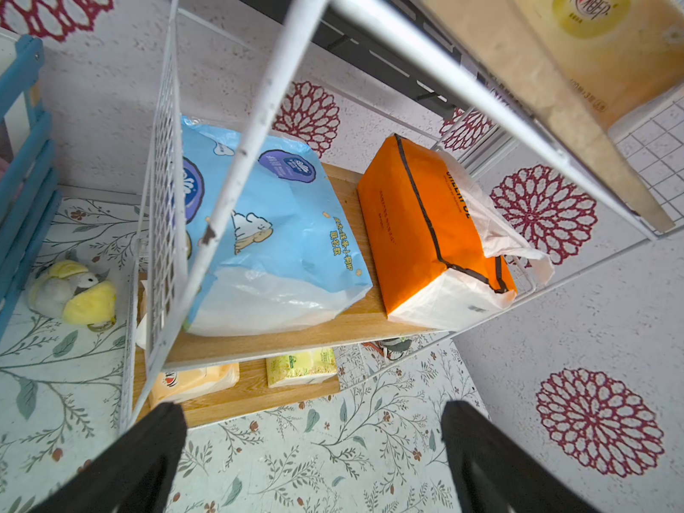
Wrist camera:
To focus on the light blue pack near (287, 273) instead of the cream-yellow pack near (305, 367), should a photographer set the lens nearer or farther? Nearer.
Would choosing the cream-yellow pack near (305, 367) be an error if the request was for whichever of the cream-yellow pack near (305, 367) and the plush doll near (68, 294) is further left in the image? Yes.
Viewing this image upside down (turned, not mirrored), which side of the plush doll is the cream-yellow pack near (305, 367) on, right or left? Left.
